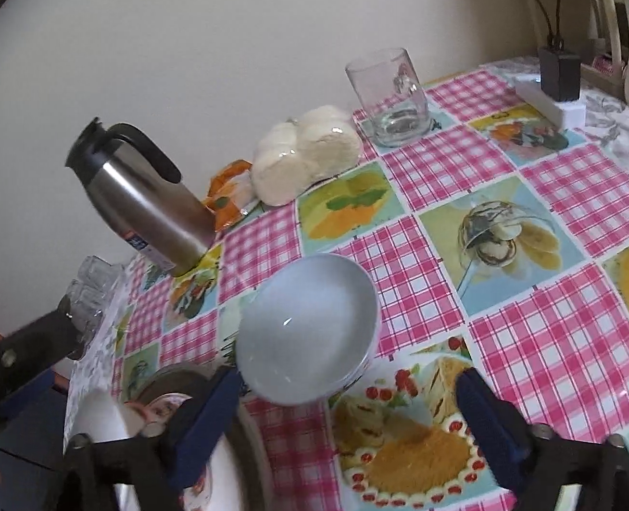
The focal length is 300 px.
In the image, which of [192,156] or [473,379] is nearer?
[473,379]

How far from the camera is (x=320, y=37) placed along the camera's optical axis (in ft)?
1.307

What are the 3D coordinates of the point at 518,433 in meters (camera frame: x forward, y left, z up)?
(0.055, -0.055, -0.048)

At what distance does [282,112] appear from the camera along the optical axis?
488mm

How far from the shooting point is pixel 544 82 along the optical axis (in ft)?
0.764

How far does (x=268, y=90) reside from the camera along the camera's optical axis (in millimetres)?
457

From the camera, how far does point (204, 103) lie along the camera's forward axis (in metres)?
0.455

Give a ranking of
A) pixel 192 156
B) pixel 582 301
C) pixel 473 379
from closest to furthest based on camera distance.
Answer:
pixel 473 379, pixel 582 301, pixel 192 156

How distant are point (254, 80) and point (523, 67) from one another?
0.475 meters

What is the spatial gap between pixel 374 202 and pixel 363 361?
0.192 m

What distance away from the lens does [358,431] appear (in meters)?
0.182

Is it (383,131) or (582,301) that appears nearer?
(582,301)

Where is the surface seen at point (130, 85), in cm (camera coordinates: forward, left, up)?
(39.6, 34.3, 31.8)

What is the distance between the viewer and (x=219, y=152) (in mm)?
523

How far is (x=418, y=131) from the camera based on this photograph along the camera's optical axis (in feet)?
1.123

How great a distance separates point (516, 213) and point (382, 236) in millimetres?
129

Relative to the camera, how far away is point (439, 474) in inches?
5.37

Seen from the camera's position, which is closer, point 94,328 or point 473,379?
point 473,379

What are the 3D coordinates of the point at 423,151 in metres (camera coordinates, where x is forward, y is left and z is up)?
(0.321, -0.126, 0.127)

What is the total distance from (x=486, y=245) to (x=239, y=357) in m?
0.216

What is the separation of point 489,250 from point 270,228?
0.841 feet

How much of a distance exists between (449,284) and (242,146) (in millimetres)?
455

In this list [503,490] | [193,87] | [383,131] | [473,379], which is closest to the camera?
[473,379]
